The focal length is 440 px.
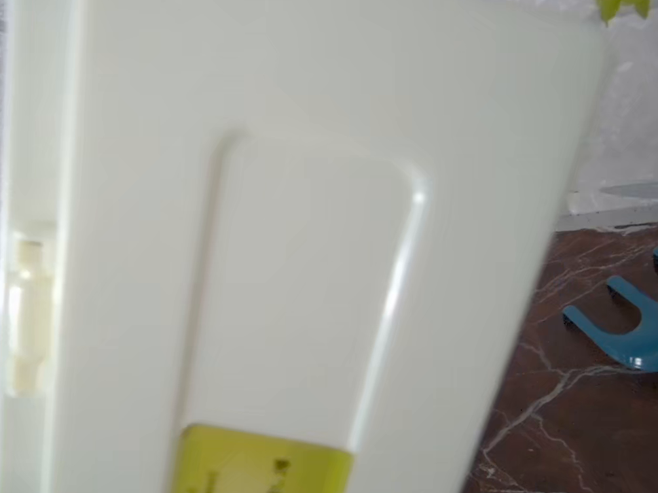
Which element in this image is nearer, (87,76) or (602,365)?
(87,76)

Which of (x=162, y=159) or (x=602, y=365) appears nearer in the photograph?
(x=162, y=159)

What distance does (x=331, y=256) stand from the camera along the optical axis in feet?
0.226

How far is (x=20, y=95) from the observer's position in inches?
2.36

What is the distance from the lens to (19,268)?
2.52 inches

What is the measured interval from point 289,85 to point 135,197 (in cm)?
2.6

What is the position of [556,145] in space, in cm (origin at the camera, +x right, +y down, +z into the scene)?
(3.1, -1.3, 7.0)

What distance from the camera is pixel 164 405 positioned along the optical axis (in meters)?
0.069

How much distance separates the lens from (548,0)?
0.373m

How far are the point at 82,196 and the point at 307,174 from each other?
3.3cm

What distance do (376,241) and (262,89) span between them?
0.086ft

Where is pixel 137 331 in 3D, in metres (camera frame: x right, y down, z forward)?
(-0.031, 0.013, 0.066)

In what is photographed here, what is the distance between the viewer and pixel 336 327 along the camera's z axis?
7.1 cm

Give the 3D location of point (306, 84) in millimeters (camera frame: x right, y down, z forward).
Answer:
(-4, -20, 63)

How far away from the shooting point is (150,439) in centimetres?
6.9

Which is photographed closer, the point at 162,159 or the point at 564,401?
the point at 162,159

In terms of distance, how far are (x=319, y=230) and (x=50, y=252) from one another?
43 millimetres

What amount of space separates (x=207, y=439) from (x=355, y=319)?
0.105ft

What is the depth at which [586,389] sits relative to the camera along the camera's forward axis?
12.92 inches

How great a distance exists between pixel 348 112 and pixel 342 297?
0.025m

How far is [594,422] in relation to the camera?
12.13 inches
